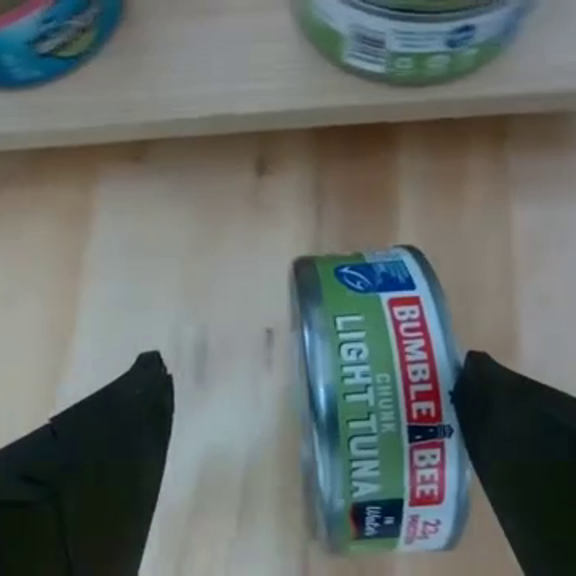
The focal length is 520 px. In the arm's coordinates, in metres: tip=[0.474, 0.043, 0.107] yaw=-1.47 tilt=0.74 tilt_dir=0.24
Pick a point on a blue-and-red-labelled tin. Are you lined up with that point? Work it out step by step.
Blue-and-red-labelled tin: at (13, 42)
Going straight down, the gripper lands at: (313, 386)
Gap right in the picture ≈ -0.089 m
Gap up in the picture ≈ 0.108 m
Picture right, in the arm's axes = (cos(yaw), sin(yaw)) = (cos(-1.47), sin(-1.47)) = (0.101, -0.995)
Picture up, in the arm's axes = (-sin(yaw), cos(yaw)) = (0.995, 0.101)
Move = gap right × picture right + gap up × picture up = -0.089 × (0.101, -0.995) + 0.108 × (0.995, 0.101) = (0.098, 0.099) m
Goal = tip + move = (0.474, 0.043) + (0.098, 0.099) = (0.572, 0.142) m
Length of the move = √(0.098² + 0.099²) = 0.139 m
Lined up (within 0.02 m)? 0.139 ≥ 0.02, so no
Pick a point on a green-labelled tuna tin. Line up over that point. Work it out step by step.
Green-labelled tuna tin: at (400, 47)
Going straight down, the gripper lands at: (313, 386)
Gap right in the picture ≈ 0.029 m
Gap up in the picture ≈ 0.099 m
Picture right, in the arm's axes = (cos(yaw), sin(yaw)) = (cos(-1.47), sin(-1.47)) = (0.101, -0.995)
Picture up, in the arm's axes = (-sin(yaw), cos(yaw)) = (0.995, 0.101)
Move = gap right × picture right + gap up × picture up = 0.029 × (0.101, -0.995) + 0.099 × (0.995, 0.101) = (0.101, -0.019) m
Goal = tip + move = (0.474, 0.043) + (0.101, -0.019) = (0.575, 0.024) m
Length of the move = √(0.101² + (-0.019)²) = 0.103 m
Lined up before moving (within 0.02 m)? 0.103 ≥ 0.02, so no
